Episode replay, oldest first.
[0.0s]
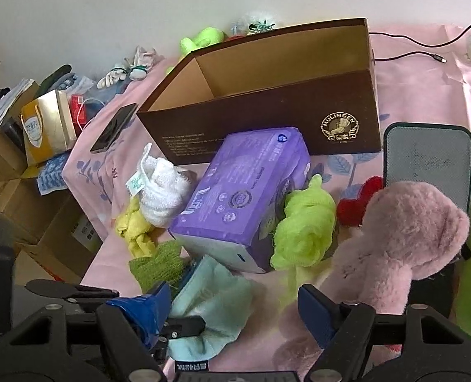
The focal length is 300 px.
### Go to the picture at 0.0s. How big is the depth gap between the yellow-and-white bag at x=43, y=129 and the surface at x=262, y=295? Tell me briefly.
517 millimeters farther.

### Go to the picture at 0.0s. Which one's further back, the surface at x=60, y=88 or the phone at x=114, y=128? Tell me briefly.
That would be the surface at x=60, y=88.

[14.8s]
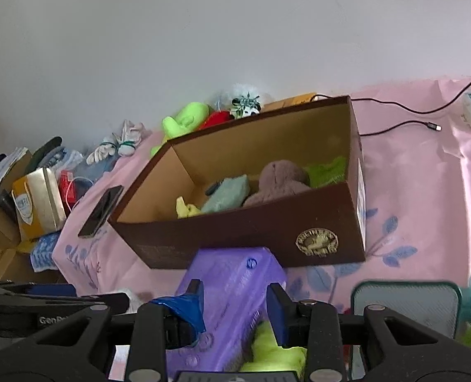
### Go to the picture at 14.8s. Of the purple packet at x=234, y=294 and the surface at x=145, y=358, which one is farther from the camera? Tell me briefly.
That would be the purple packet at x=234, y=294.

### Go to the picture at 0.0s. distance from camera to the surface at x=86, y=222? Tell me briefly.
The camera is 1339 millimeters from the surface at x=86, y=222.

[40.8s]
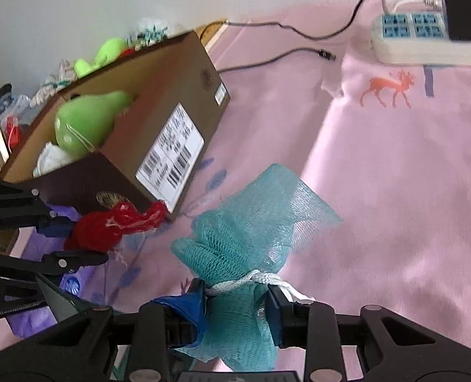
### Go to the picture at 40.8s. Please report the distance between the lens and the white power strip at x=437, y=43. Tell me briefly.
Estimated at 267 millimeters.

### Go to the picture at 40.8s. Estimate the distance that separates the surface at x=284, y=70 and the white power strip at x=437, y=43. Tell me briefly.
roughly 209 millimeters

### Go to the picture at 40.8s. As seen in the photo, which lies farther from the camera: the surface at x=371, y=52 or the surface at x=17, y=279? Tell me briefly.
The farther one is the surface at x=371, y=52.

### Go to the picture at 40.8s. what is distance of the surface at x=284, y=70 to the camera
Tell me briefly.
The depth is 400 millimeters.

